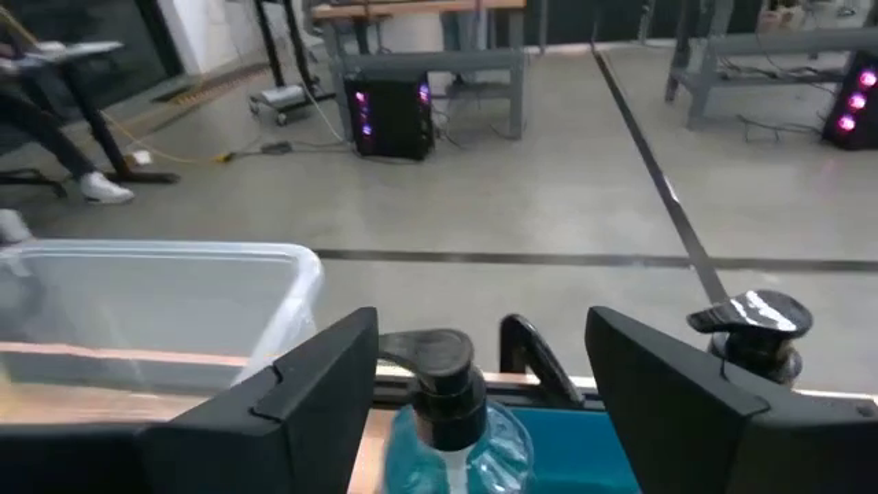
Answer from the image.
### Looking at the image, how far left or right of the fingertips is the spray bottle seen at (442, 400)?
Left: 1.3 cm

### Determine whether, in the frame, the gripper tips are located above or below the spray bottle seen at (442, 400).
Above

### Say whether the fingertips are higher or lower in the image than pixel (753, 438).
Higher

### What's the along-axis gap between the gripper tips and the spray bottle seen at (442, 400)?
About 3.4 cm

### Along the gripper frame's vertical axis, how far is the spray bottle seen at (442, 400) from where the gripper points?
Down: 5.1 cm

